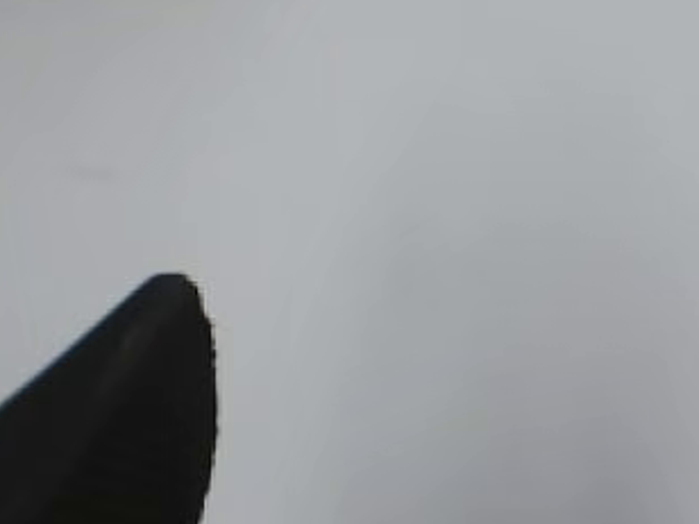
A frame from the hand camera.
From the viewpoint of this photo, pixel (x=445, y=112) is 38.8 centimetres away.
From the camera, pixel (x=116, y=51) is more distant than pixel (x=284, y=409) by 5.4 centimetres.
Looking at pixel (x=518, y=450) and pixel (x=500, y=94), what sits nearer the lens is pixel (x=518, y=450).
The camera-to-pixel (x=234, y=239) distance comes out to 37.0 centimetres.
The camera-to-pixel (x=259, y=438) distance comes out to 34.3 centimetres.
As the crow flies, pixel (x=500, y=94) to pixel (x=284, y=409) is 13.3 centimetres.
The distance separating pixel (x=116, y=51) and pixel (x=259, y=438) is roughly 14.9 centimetres.
